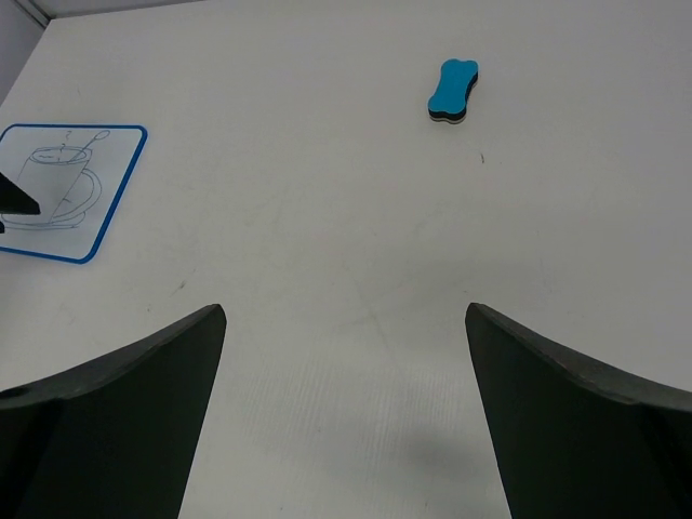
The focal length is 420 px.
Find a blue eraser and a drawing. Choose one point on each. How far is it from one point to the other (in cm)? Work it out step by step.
Blue eraser: at (446, 105), depth ≈ 44.8 cm
Drawing: at (56, 177), depth ≈ 60.2 cm
Difference across the image ≈ 52.6 cm
Depth difference = 60.2 - 44.8 = 15.4 cm
Total distance = √(difference across the image² + depth difference²) = √(52.6² + 15.4²) = 54.8 cm
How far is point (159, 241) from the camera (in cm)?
50.4
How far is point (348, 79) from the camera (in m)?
0.52
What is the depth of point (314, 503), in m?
0.35
